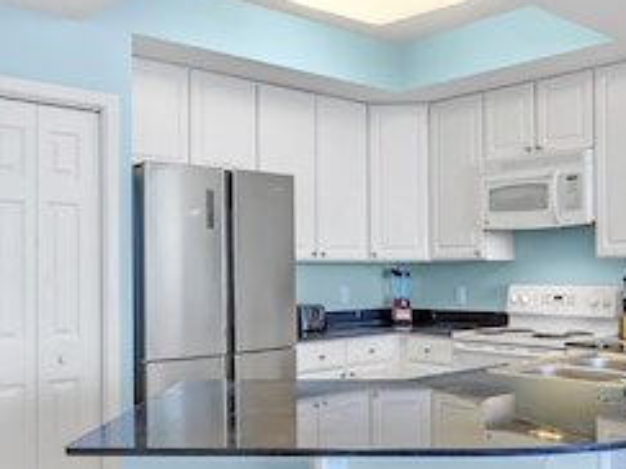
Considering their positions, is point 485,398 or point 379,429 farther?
point 485,398

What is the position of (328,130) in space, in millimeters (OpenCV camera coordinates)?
(102, -608, 4787)

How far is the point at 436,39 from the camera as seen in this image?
14.8ft

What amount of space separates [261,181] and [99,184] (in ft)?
2.69

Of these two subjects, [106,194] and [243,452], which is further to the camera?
[106,194]

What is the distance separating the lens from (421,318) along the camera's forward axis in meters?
5.36

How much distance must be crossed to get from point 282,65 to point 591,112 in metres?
1.61

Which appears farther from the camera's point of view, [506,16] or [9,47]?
[506,16]

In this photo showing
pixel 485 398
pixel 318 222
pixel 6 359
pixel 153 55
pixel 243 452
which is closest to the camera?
pixel 243 452

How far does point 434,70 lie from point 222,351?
6.48 feet

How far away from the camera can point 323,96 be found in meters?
4.77

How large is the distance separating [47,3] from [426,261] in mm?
2755

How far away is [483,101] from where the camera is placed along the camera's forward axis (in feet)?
15.4

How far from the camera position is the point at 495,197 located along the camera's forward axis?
4539mm

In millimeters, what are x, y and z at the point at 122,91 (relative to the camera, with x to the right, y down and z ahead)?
(-817, -614, 3575)

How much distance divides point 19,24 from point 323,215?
1996mm

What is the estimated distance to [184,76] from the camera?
13.6 ft

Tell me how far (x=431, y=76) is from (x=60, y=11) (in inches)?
81.2

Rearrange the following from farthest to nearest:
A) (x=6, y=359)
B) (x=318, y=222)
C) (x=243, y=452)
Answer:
(x=318, y=222)
(x=6, y=359)
(x=243, y=452)

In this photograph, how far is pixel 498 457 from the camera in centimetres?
169

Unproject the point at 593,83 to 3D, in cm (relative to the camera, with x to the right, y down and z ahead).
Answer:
(145, -77, 412)

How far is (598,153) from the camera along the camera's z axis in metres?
4.10

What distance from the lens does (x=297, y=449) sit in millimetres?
1614
